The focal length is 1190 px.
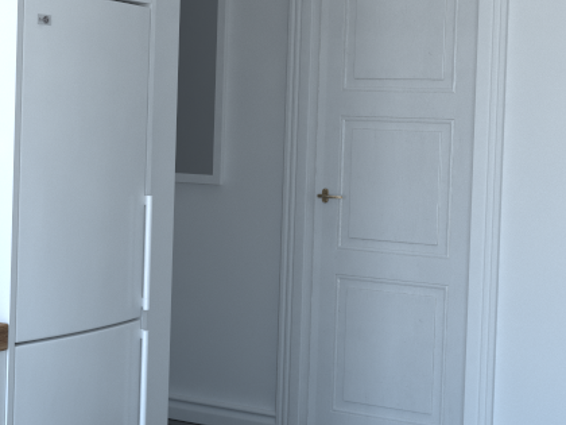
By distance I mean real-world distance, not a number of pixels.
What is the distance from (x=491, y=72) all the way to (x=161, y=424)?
2.00m

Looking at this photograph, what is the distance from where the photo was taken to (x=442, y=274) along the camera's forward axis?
5138 millimetres

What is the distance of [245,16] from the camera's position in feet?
18.1

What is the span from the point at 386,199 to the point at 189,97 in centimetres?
111

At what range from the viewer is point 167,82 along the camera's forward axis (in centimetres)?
398

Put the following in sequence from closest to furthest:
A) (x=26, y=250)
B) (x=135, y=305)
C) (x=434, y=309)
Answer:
(x=26, y=250)
(x=135, y=305)
(x=434, y=309)

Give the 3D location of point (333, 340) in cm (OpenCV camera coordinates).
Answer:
(23, 58, 543)

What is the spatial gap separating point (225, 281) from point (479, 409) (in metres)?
1.36

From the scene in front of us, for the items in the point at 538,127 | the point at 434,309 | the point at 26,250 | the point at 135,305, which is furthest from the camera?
the point at 434,309

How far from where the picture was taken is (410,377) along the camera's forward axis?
5241mm

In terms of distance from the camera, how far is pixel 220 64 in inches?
219

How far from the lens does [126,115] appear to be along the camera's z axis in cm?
366

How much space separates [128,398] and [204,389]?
197 cm

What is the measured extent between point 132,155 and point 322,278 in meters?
1.91

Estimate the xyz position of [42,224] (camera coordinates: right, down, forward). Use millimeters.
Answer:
(-676, 32, 3374)

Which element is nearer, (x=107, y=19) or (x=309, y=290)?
(x=107, y=19)

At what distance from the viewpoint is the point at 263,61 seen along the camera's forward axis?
5478 millimetres

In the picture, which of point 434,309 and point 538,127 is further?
point 434,309

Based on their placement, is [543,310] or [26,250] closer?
[26,250]

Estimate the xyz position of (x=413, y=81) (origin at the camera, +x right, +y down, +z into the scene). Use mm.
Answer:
(572, -575, 5171)

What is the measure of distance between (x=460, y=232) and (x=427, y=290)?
302 millimetres

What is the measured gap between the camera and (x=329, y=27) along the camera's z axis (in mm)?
5356

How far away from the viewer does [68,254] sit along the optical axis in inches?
136
